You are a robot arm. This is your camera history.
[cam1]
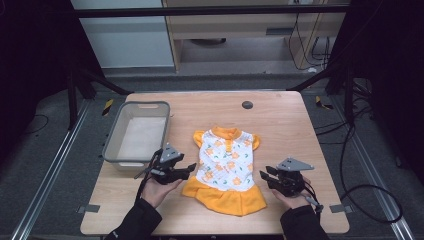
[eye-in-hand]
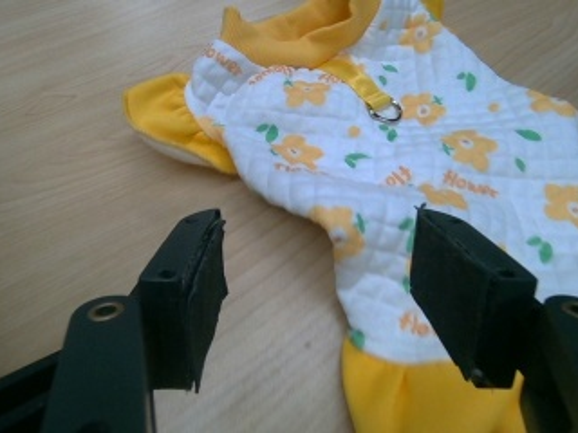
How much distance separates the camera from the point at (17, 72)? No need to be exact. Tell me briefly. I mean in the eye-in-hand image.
Approximately 262 millimeters.

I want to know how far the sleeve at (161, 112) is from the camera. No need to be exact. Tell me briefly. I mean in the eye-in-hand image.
Approximately 203 millimeters.

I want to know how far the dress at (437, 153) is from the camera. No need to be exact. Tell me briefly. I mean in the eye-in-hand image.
Roughly 213 millimeters from the viewpoint.

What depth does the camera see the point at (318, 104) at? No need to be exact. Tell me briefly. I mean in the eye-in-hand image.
Approximately 222 millimeters.

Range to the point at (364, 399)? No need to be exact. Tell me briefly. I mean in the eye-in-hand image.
The point at (364, 399) sits about 148 millimeters away.

